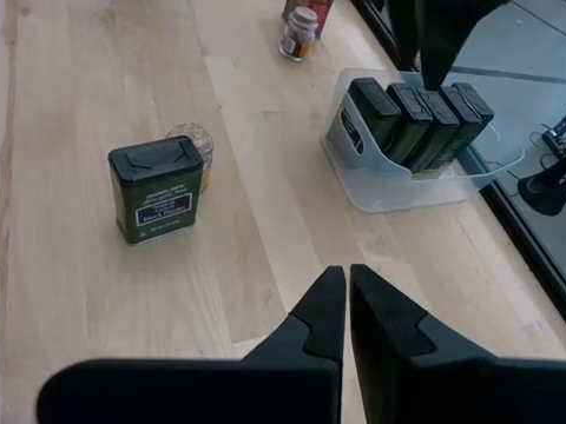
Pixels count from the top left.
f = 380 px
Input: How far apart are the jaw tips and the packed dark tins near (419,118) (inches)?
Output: 12
